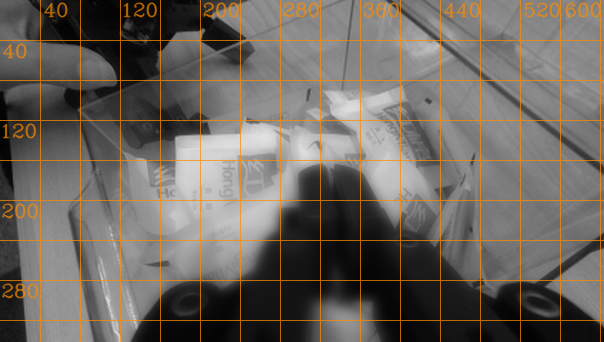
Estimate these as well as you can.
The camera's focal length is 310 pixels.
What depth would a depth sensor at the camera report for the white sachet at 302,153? 14.5 cm
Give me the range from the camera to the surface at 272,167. 15.4 cm
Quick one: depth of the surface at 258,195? 13.3 cm
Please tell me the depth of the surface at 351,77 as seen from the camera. 20.6 cm
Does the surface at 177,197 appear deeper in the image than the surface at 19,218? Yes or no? No
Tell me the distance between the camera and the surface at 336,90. 19.8 cm
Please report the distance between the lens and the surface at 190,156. 15.1 cm
